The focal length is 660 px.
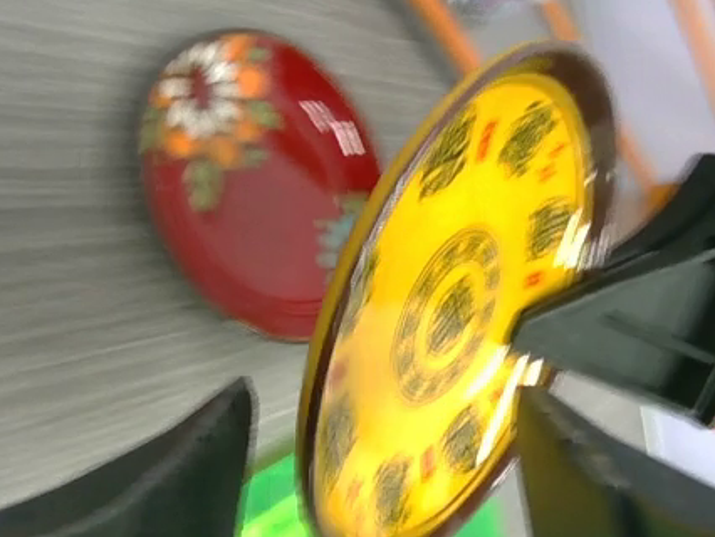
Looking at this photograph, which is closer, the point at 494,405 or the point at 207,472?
the point at 207,472

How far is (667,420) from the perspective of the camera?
0.770 meters

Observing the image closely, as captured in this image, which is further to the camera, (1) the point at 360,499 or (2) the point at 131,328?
(2) the point at 131,328

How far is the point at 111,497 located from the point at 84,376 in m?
0.203

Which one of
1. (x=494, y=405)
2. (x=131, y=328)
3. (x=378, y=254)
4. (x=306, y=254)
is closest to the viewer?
(x=378, y=254)

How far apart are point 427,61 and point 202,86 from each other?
207 millimetres

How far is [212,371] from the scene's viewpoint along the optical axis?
1.020ft

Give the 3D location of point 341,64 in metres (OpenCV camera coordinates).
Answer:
(-0.009, -0.123, 0.410)

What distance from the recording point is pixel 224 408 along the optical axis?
12.1 centimetres

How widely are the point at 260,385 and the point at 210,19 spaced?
0.606 feet

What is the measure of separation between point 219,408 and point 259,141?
0.789 ft

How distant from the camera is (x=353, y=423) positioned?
163 mm

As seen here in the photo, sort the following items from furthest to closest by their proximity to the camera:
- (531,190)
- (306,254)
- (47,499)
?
(306,254), (531,190), (47,499)

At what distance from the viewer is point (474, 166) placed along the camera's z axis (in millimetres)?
174

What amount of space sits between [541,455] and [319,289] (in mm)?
245

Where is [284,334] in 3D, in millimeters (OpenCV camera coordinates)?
(-35, 32, 320)

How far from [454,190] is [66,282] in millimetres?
173

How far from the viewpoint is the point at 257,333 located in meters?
0.333

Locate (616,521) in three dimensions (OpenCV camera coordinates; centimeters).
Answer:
(3.2, 3.1, 7.8)

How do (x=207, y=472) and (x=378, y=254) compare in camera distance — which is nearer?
(x=207, y=472)

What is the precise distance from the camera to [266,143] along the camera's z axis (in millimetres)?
345

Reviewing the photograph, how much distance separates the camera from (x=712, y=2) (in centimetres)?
57.1

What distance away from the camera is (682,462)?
0.763 meters
